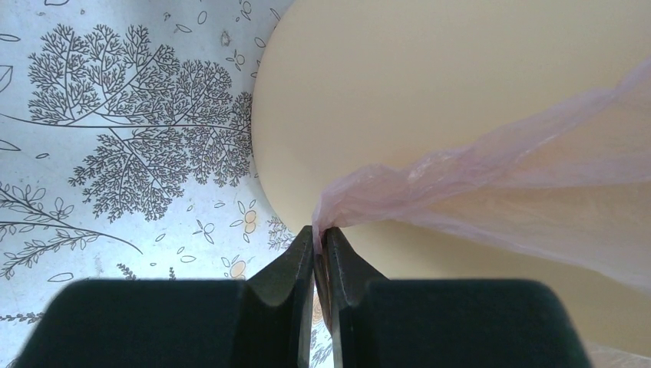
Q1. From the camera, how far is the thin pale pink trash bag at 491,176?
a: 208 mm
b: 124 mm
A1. b

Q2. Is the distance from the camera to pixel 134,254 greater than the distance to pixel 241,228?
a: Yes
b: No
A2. b

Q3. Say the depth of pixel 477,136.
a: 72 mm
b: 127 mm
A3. b

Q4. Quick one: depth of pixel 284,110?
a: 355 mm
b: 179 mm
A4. b

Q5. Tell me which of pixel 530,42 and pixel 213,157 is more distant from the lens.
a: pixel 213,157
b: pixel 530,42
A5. a

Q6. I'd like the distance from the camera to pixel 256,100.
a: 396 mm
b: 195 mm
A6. b

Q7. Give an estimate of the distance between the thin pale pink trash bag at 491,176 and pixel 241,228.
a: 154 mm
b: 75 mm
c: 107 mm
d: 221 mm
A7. a

